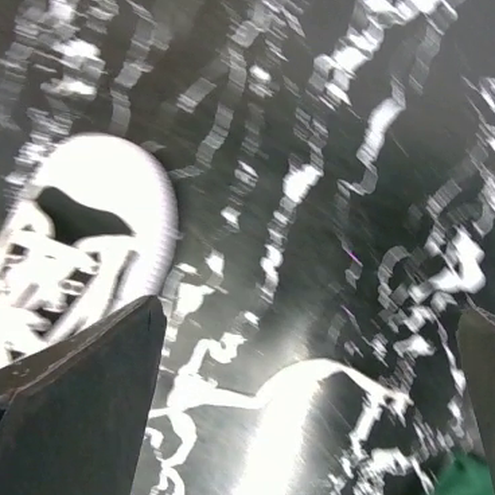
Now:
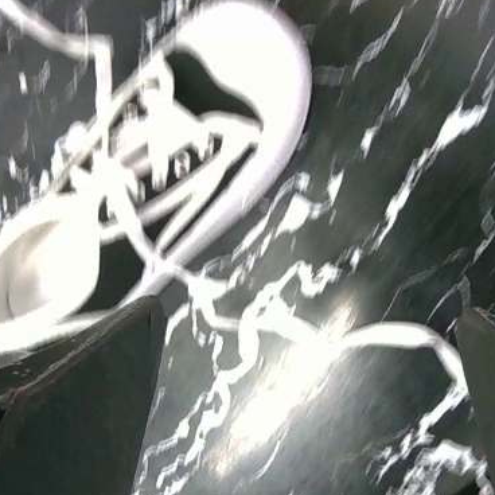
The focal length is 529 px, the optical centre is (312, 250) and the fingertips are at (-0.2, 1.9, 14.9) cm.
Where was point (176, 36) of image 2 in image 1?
[34, 183]
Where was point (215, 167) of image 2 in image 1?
[103, 279]
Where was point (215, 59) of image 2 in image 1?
[76, 191]
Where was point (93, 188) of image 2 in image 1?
out of view
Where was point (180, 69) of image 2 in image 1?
[51, 208]
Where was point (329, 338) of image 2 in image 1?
[252, 393]
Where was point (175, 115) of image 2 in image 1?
[55, 246]
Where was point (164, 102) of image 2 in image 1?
[42, 240]
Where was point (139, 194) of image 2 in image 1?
[41, 322]
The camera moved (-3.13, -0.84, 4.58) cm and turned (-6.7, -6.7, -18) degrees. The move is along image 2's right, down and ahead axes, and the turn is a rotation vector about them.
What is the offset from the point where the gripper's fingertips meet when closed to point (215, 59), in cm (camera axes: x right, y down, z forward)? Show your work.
Match in image 1: (76, 191)
Lens distortion: small
With the camera's turn undone = (76, 191) rotated by (6.7, 6.7, 18) degrees = (179, 72)
Disparity in x = 179 - 215 = -36 px
Pixels from centre = 179 - 312 = -133 px
Depth = (focal length * move right - pixels from centre * move ahead) / disparity = (529 * (-3.13) - (-133) * 4.58) / (-36) = (-1655.77 - (-609.14)) / (-36) = -1046.63 / (-36) = 29.1 cm
Right of the camera = (x - centre x) * depth / focal length = (215 - 312) * 29.1 / 529 = -5.3 cm
Down from the camera = (y - centre y) * depth / focal length = (59 - 250) * 29.1 / 529 = -10.5 cm
From the fingertips = (right, down, depth) - fingertips = (-5.3, -10.5, 29.1) - (-0.2, 1.9, 14.9) = (-5.1, -12.4, 14.2) cm
Between the fingers? no
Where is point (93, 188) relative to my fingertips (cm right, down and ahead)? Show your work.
Match in image 1: out of view, so can't triangulate
Depth ~ 25.9 cm
Right of the camera = (x - centre x) * depth / focal length = (93 - 312) * 25.9 / 529 = -10.7 cm
Down from the camera = (y - centre y) * depth / focal length = (188 - 250) * 25.9 / 529 = -3.0 cm
From the fingertips = (right, down, depth) - fingertips = (-10.7, -3.0, 25.9) - (-0.2, 1.9, 14.9) = (-10.5, -4.9, 11.0) cm
Between the fingers? no
